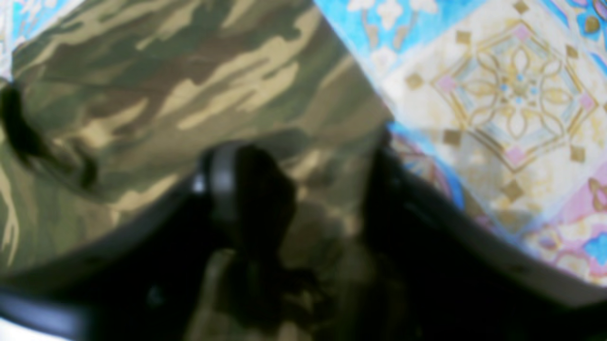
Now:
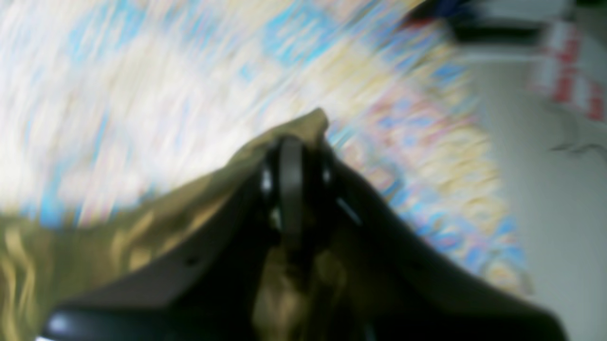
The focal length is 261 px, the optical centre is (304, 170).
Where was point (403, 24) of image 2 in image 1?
out of view
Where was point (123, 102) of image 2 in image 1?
out of view
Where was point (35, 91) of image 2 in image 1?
out of view
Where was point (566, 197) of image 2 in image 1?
out of view
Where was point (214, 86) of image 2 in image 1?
out of view
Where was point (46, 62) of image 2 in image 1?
out of view
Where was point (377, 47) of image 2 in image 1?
out of view
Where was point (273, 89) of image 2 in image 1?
out of view
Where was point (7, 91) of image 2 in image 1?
out of view
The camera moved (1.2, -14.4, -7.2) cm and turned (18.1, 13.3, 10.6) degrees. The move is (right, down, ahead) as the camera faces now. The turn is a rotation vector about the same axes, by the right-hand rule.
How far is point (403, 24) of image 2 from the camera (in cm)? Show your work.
Same point in image 1: out of view, so can't triangulate
Depth by eye ≈ 36.2 cm
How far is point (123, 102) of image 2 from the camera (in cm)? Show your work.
Same point in image 1: out of view, so can't triangulate
Depth by eye ≈ 29.3 cm
